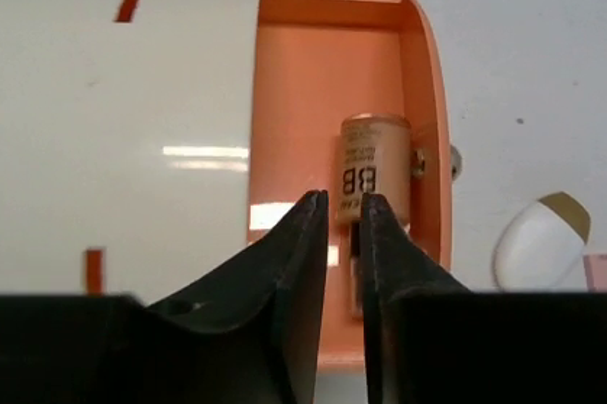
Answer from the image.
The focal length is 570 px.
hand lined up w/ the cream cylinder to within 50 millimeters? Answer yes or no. No.
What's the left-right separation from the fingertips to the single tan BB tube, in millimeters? Right 10 millimeters.
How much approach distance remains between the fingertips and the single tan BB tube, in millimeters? 85 millimeters.
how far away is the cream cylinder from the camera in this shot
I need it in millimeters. 217 millimeters.
